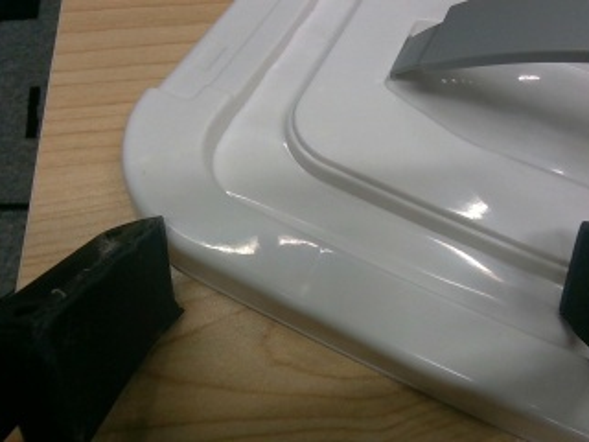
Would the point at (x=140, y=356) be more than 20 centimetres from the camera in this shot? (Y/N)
N
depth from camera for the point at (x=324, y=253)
About 9.7 centimetres.
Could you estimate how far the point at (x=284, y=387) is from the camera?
Depth: 9.5 centimetres.
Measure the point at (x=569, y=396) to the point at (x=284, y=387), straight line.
It's about 6.4 centimetres.
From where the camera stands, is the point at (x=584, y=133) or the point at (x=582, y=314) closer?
Looks like the point at (x=582, y=314).
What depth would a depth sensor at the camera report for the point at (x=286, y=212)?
About 10.8 centimetres from the camera.
